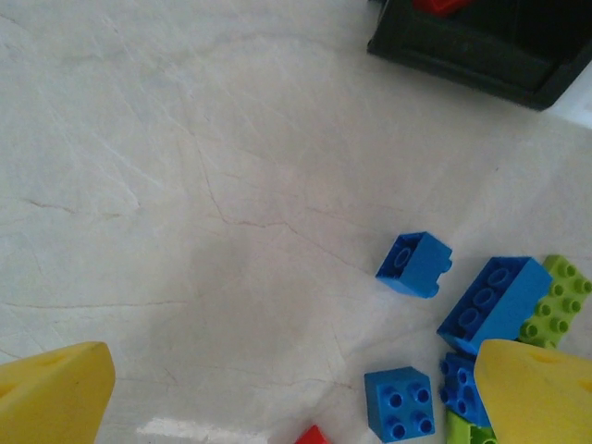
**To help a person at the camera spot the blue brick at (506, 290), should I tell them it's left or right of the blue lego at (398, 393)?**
right

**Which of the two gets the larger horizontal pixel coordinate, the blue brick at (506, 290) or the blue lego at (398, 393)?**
the blue brick

